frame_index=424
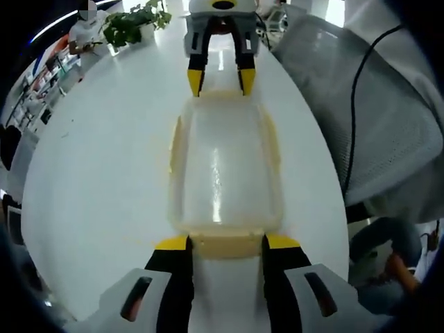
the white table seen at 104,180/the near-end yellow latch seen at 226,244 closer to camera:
The near-end yellow latch.
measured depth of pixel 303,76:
24.0 centimetres.
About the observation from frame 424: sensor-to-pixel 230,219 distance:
13.3 centimetres.
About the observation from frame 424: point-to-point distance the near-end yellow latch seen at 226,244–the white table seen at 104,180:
17.8 centimetres.
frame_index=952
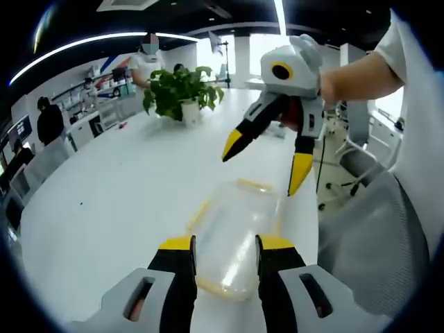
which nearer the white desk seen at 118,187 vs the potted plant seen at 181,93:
The white desk.
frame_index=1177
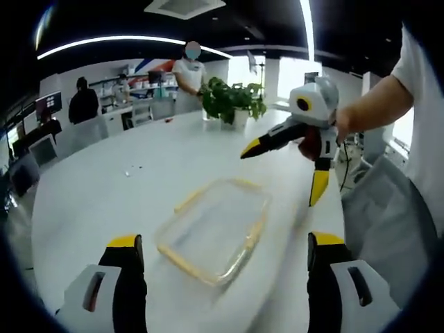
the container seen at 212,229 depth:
25.0 centimetres.
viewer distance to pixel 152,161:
46.0 centimetres.
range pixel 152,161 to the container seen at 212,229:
33.6 centimetres.
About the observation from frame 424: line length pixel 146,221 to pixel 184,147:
9.5 centimetres.
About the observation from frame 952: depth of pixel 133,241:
21.6 centimetres.
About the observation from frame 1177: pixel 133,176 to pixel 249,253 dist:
37.1 centimetres.
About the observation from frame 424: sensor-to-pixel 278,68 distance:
26.3 centimetres.
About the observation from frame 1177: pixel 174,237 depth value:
22.6 centimetres.
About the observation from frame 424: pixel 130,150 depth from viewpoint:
17.1 centimetres.
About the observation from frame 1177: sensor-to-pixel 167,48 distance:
378.4 centimetres.
